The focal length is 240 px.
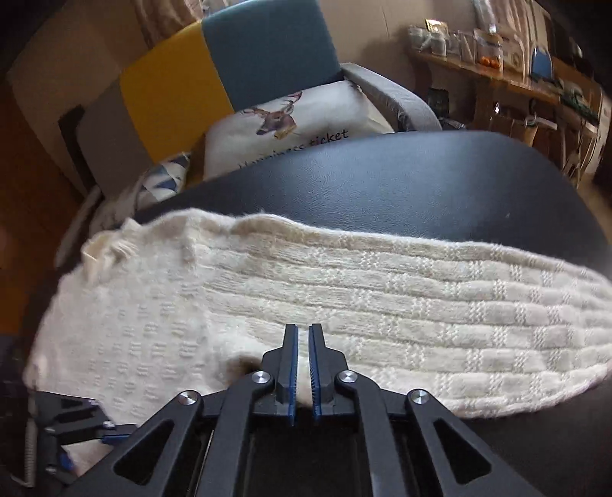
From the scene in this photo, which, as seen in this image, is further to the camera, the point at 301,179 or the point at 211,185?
the point at 211,185

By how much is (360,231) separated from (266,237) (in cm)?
7.3

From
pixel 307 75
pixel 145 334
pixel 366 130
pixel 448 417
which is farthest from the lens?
pixel 307 75

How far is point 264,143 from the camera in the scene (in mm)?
512

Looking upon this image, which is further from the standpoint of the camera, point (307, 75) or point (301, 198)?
point (307, 75)

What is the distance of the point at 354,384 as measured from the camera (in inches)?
2.87

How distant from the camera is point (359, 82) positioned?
1.494ft

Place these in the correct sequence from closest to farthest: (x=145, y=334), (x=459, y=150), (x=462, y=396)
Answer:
(x=462, y=396), (x=145, y=334), (x=459, y=150)

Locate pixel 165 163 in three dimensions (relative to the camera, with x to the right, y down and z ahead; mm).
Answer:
(-455, -347, 647)

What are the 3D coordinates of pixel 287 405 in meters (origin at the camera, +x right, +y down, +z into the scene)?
(-0.004, 0.046, 0.068)

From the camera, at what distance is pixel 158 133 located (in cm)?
65.1

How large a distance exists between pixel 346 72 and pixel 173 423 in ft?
2.618

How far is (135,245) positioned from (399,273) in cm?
29.6

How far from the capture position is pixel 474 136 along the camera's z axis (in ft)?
0.693

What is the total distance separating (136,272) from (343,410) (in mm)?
265

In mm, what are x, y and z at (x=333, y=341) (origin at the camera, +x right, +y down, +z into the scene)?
(19, 43, 132)

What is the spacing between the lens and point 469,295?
12.1cm

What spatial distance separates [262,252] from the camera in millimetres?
181

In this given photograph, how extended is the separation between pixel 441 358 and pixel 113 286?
0.339m

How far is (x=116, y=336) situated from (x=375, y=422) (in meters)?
0.236

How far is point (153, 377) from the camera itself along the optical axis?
14.0 cm

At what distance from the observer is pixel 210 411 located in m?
0.062

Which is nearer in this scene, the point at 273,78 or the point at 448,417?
the point at 448,417
